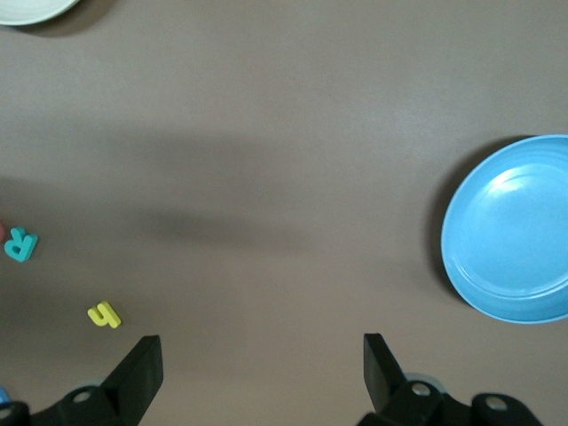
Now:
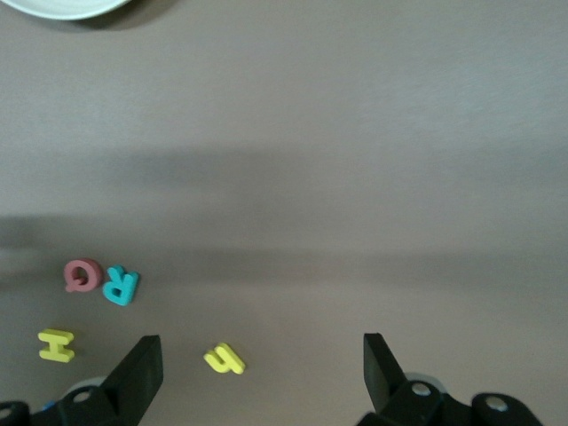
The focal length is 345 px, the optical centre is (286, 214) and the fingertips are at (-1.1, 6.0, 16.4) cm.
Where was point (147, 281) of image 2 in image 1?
[46, 243]
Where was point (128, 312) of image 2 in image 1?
[25, 268]
